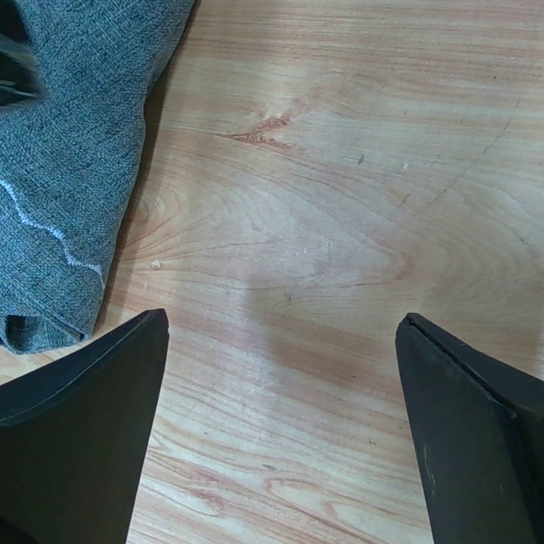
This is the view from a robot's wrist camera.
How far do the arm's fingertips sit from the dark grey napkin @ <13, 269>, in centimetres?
10.2 centimeters
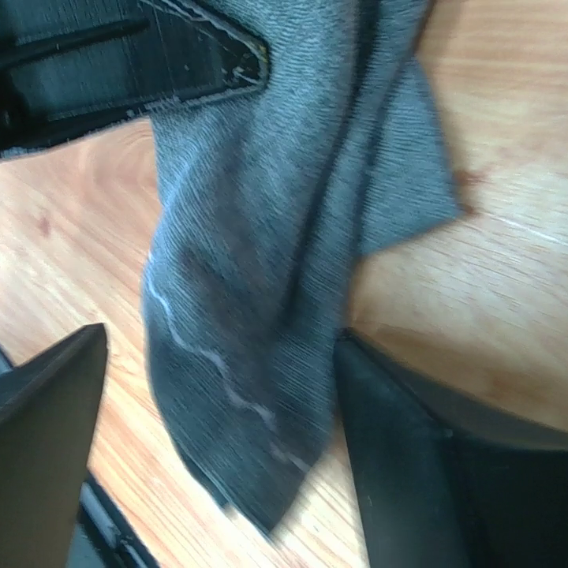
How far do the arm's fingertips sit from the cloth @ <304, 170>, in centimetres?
5.6 centimeters
